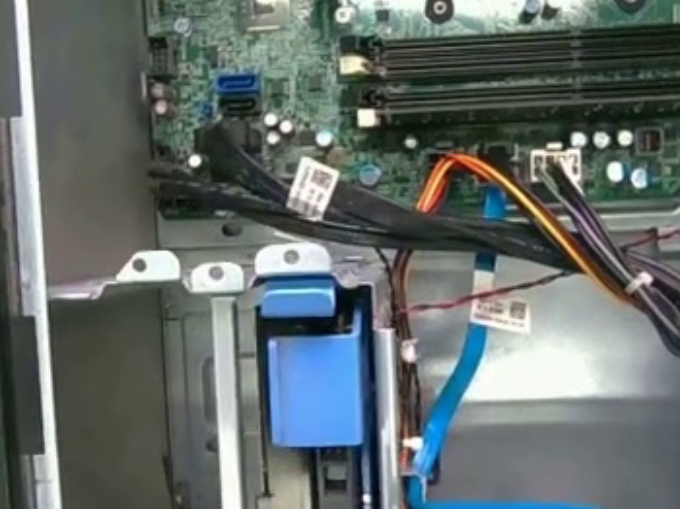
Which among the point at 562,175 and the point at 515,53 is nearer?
the point at 562,175

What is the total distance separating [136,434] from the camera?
29.9 centimetres

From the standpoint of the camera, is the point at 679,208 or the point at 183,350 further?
the point at 183,350

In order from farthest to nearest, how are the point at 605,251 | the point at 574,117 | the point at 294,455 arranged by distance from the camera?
the point at 574,117 > the point at 605,251 > the point at 294,455

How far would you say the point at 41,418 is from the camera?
176 mm

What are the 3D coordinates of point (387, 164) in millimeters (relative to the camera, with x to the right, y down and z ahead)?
(20, -37, 317)

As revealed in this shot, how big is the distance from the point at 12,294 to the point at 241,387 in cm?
5.7

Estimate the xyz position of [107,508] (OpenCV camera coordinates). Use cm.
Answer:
(-7.9, 8.7, 26.0)

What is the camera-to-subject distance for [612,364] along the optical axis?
33.1 cm

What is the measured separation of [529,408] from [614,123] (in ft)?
0.413

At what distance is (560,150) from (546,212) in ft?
0.159

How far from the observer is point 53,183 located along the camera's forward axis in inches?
9.17

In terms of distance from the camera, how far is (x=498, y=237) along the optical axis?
261 mm

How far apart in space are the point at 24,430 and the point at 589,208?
7.51 inches

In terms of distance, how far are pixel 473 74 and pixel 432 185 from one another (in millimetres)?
57

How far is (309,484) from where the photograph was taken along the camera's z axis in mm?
187

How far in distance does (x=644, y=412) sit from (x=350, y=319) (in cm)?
19.7

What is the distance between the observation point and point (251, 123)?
32.2cm

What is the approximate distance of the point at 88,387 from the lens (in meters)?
0.255

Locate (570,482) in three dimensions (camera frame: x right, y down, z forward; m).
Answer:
(0.101, 0.101, 0.334)

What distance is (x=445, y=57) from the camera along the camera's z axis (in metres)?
0.309

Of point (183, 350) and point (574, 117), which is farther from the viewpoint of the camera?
point (183, 350)

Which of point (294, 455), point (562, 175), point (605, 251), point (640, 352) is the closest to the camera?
point (294, 455)
